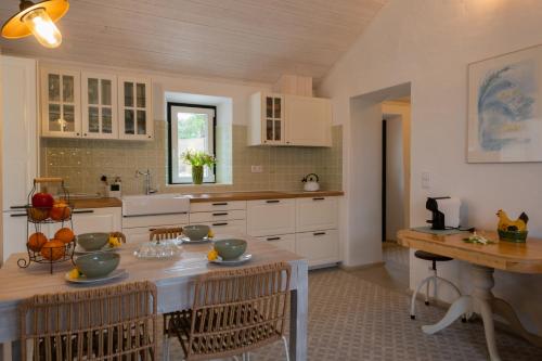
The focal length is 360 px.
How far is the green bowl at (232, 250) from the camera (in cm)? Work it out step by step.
Endpoints: (213, 247), (247, 246)
Physical size ≈ 15.4 cm
Size in pixels = √((247 - 213)² + (247 - 246)²) = 34 px
Distance = focal length · physical size / size in pixels = 360 · 15.4 / 34 = 163.1 cm
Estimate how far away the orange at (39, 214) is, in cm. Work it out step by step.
Endpoints: (28, 213), (48, 216)
Physical size ≈ 8.5 cm
Size in pixels = √((48 - 28)² + (216 - 213)²) = 20 px
Distance = focal length · physical size / size in pixels = 360 · 8.5 / 20 = 153.0 cm
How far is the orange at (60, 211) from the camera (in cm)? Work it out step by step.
Endpoints: (50, 212), (71, 212)
Physical size ≈ 8.5 cm
Size in pixels = 71 - 50 = 21 px
Distance = focal length · physical size / size in pixels = 360 · 8.5 / 21 = 145.7 cm
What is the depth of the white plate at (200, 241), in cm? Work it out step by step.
Endpoints: (177, 240), (212, 240)
Physical size ≈ 20.3 cm
Size in pixels = 212 - 177 = 35 px
Distance = focal length · physical size / size in pixels = 360 · 20.3 / 35 = 208.8 cm
